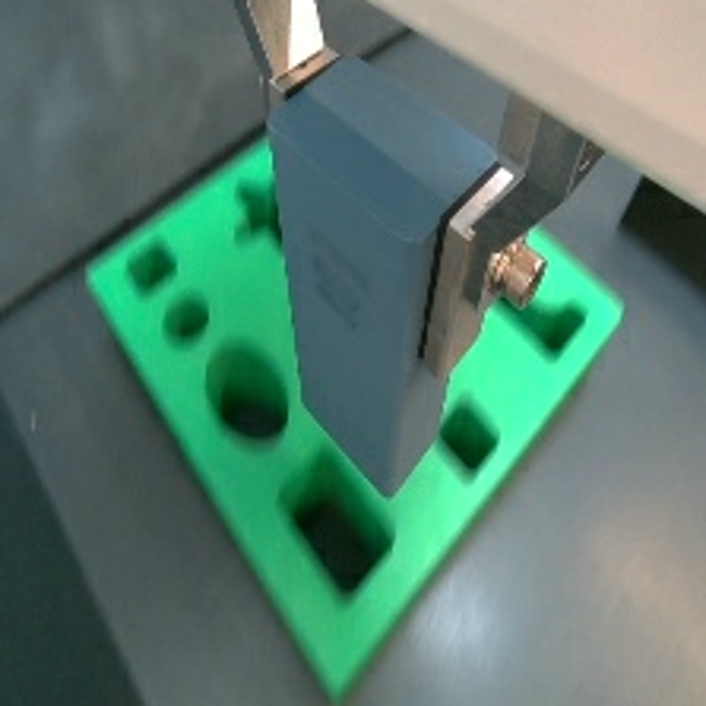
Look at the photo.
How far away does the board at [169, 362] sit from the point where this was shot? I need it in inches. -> About 10.6 in.
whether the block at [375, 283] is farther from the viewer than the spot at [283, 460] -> No.
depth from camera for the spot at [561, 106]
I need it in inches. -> About 2.8 in.
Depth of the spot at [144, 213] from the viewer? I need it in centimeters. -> About 38.3 cm.
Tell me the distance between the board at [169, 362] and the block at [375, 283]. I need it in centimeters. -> About 18.3 cm.
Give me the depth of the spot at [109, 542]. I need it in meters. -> About 0.275 m.
